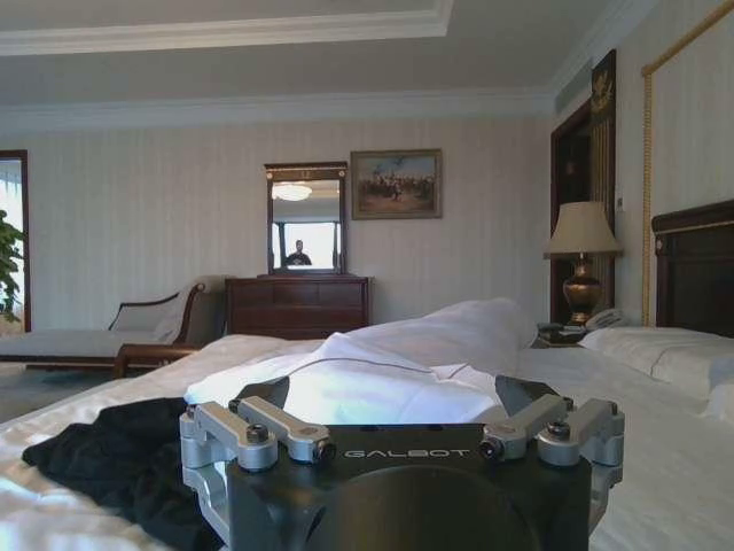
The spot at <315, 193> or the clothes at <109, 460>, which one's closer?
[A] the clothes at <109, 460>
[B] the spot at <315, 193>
A
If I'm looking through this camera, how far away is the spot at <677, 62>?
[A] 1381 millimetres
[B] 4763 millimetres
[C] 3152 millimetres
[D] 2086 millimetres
D
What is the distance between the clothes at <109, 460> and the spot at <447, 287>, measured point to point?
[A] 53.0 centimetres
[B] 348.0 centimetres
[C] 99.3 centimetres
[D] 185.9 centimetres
B
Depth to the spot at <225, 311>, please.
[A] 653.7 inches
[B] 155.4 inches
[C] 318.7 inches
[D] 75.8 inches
B
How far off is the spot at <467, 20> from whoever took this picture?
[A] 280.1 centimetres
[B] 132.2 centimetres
A
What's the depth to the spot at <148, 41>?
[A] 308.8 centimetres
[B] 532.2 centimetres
A
